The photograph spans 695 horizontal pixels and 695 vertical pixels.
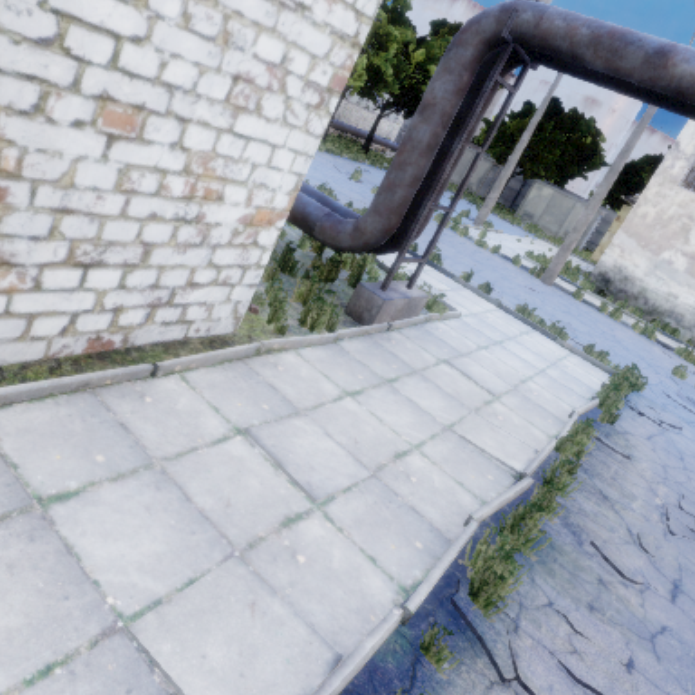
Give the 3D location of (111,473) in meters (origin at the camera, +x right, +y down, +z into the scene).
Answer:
(-1.79, 0.93, 4.38)

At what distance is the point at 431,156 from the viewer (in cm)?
893

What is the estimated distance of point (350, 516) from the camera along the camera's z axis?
17.3 feet

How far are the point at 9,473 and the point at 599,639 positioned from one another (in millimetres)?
4948

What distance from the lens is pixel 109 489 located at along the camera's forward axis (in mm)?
4249

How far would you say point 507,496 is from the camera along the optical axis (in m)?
6.59

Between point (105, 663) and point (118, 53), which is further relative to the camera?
point (118, 53)

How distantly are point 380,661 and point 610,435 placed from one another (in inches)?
292

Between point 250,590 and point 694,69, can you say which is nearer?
point 250,590

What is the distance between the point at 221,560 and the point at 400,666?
140 cm

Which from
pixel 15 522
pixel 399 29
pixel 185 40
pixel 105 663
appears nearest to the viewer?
pixel 105 663

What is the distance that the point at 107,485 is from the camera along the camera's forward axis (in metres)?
4.27

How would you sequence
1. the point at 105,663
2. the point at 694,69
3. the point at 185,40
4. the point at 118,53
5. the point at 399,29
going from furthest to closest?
the point at 399,29
the point at 694,69
the point at 185,40
the point at 118,53
the point at 105,663

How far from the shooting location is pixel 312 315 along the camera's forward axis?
838 centimetres

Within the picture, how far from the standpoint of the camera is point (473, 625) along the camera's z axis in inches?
187

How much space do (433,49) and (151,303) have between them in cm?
3258

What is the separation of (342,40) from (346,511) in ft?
15.1

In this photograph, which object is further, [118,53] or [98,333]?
[98,333]

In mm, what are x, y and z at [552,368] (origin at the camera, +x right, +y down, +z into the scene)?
(4226, 360, 12489)

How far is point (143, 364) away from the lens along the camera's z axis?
5.51 metres

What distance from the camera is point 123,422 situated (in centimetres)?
492

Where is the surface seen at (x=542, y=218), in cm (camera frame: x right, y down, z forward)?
(1491, -1019, 4499)

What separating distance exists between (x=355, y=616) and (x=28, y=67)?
4.39 metres
